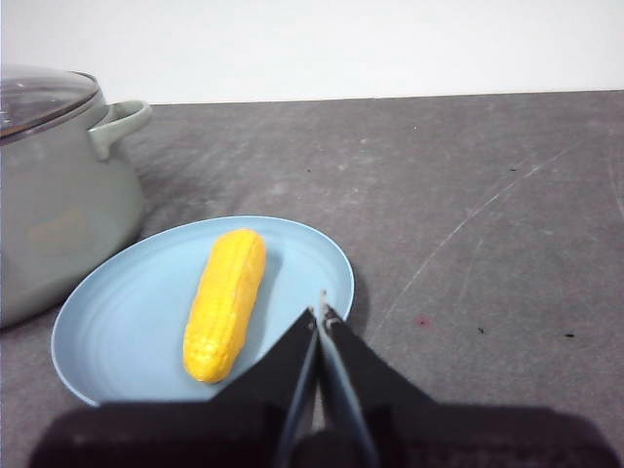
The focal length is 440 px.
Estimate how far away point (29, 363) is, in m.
0.294
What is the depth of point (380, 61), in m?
0.718
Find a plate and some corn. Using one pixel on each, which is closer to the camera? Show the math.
Plate: pixel (118, 331), depth ≈ 30.4 cm
Corn: pixel (215, 331), depth ≈ 25.6 cm
Comparison: 25.6 < 30.4
Closer: corn
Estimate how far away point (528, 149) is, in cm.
51.7
